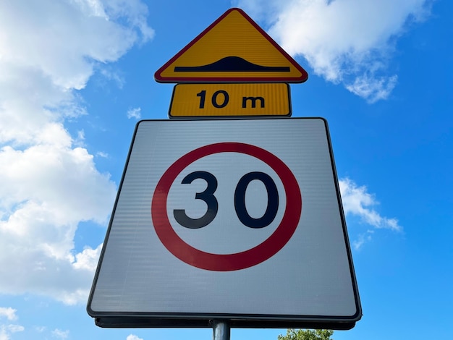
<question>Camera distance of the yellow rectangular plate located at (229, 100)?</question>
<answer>75.4in.</answer>
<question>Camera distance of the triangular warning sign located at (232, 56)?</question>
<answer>84.9in.</answer>
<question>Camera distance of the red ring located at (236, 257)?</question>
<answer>52.4in.</answer>
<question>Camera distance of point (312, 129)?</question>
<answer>65.0in.</answer>
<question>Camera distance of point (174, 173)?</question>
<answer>61.7in.</answer>
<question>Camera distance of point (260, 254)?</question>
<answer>52.3in.</answer>
